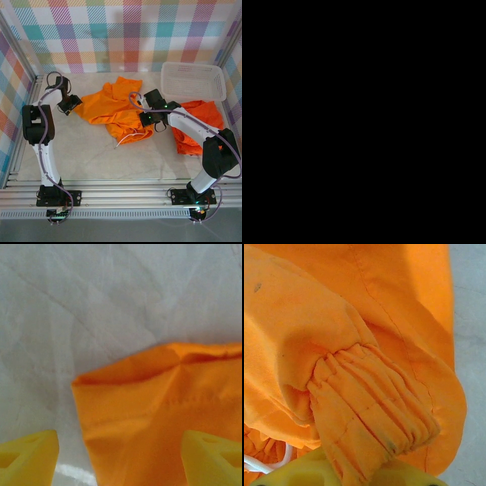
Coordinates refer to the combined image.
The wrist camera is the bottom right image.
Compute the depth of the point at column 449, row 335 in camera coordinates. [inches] 7.9 inches
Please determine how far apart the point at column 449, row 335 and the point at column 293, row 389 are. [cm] 15.4 centimeters
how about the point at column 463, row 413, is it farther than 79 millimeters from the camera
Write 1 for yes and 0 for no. 1
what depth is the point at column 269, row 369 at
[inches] 3.2 inches
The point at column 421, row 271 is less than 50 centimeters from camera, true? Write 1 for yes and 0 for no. 1
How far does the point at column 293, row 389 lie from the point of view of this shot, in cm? 8.0 centimeters
